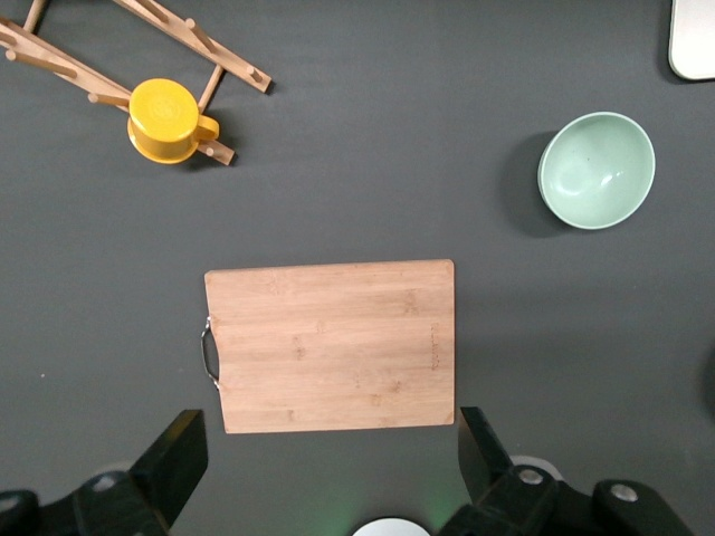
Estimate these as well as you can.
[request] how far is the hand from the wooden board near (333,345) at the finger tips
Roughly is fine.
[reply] about 43 centimetres
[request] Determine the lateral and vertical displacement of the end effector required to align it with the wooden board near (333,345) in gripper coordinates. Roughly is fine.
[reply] left 3 centimetres and down 8 centimetres
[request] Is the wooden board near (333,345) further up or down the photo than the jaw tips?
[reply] up
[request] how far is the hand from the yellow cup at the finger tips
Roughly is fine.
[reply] about 41 centimetres
